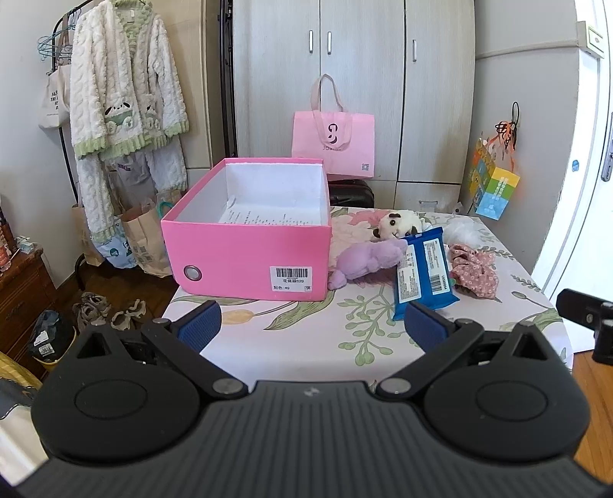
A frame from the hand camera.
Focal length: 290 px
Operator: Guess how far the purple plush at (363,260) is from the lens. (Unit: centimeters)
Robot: 36.9 centimeters, roughly.
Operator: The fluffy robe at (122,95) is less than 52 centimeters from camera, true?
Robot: No
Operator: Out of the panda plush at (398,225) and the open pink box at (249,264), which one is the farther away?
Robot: I'd go with the panda plush.
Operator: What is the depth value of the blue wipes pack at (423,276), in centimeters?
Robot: 33.9 centimeters, roughly.
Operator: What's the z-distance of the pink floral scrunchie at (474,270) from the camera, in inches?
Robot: I'd say 14.1 inches.
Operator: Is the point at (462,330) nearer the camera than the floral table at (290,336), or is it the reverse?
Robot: It's the point at (462,330).
